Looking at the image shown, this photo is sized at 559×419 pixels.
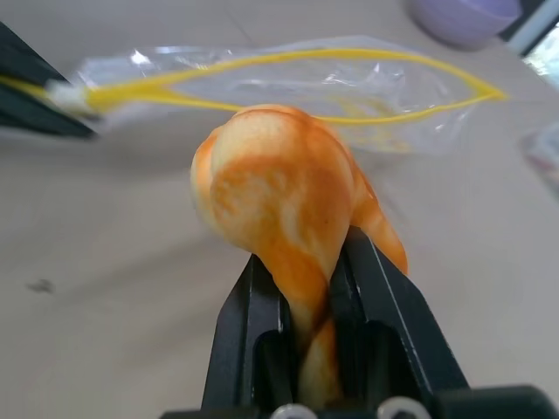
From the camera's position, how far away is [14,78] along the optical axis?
0.132 m

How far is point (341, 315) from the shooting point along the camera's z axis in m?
0.061

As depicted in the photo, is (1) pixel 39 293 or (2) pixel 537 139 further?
(2) pixel 537 139

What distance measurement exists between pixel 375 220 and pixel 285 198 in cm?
4.2

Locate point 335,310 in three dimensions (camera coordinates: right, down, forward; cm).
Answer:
(1.1, 1.8, 6.2)

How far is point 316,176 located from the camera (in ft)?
0.211

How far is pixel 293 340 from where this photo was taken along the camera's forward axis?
0.062 m

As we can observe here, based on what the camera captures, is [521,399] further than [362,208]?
No

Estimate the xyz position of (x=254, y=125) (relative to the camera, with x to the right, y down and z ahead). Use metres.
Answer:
(-0.004, -0.016, 0.067)

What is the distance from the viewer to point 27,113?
0.135 meters

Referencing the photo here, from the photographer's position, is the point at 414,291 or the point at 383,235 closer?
the point at 414,291

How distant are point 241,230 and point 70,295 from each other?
5.14 inches

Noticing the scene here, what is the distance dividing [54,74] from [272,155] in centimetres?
12.9

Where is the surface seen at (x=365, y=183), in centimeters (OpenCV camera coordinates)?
(2.6, -0.7, 10.0)

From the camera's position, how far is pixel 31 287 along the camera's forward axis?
151 mm

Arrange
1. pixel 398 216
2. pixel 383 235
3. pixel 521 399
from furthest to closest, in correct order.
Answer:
pixel 398 216, pixel 383 235, pixel 521 399

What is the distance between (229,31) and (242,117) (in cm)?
24.8

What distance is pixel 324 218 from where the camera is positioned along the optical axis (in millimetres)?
65

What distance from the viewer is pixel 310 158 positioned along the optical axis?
65mm

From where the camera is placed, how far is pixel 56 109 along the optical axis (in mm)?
141

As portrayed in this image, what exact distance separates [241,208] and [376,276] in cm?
2.8

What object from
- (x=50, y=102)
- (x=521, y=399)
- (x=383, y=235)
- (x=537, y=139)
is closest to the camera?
(x=521, y=399)
